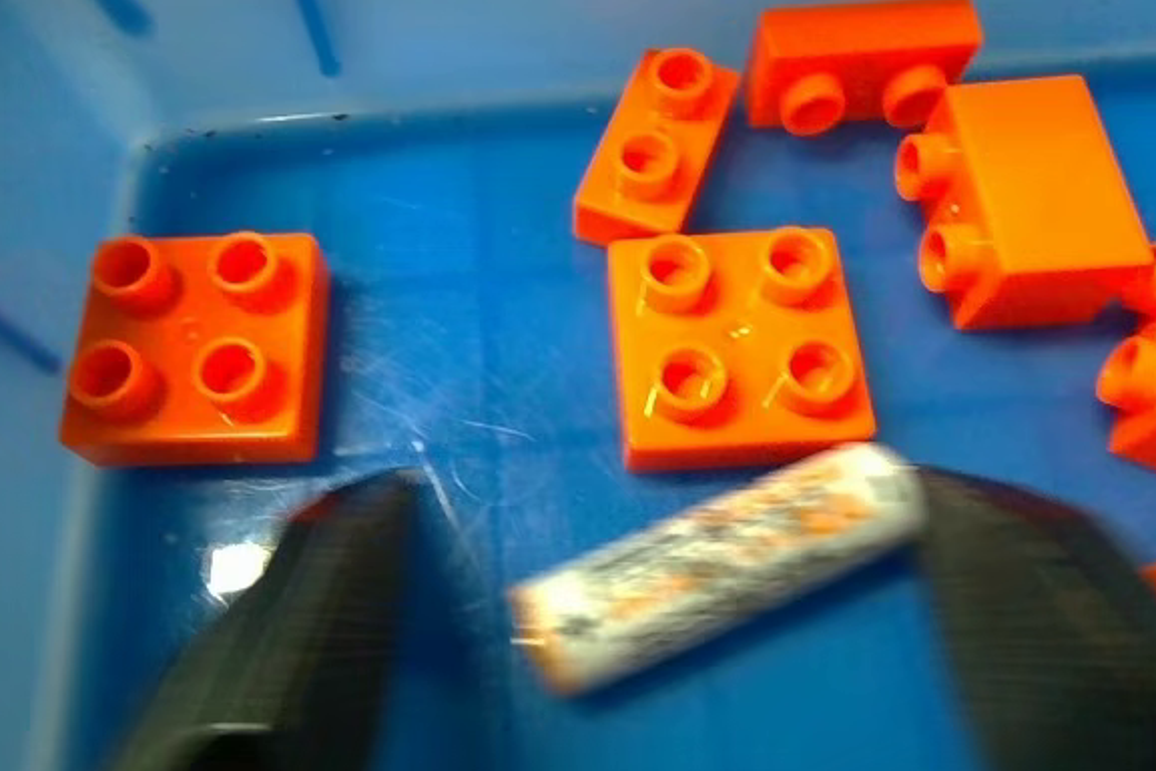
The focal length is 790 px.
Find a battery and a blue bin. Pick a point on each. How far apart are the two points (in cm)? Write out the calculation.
Battery: pixel (715, 565), depth ≈ 9.5 cm
Blue bin: pixel (23, 565), depth ≈ 9.8 cm
Offset across the image ≈ 8.6 cm
Depth offset = 9.8 − 9.5 = 0.3 cm
Straight-line distance = √(offset across the image² + depth offset²) = √(8.6² + 0.3²) = 8.6 cm
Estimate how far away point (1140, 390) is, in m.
0.104
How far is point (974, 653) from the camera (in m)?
0.081
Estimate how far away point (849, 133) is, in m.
0.131
